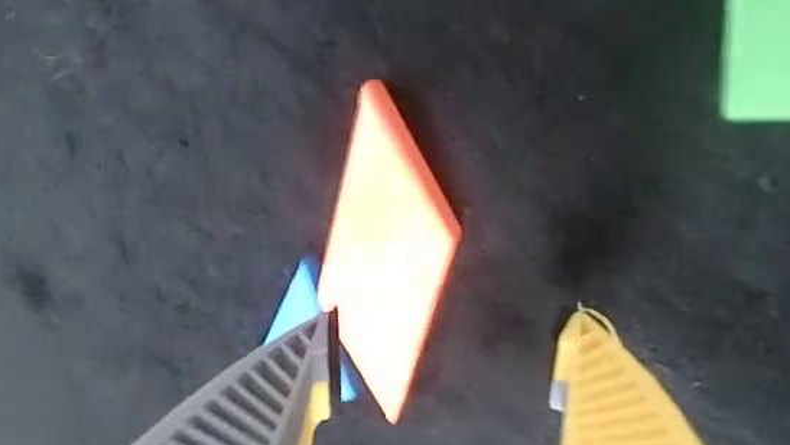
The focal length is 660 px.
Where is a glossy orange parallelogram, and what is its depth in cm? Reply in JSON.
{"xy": [387, 257], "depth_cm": 13.6}
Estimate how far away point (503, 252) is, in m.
0.133
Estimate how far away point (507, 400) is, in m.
0.142
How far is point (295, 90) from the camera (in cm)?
13.1
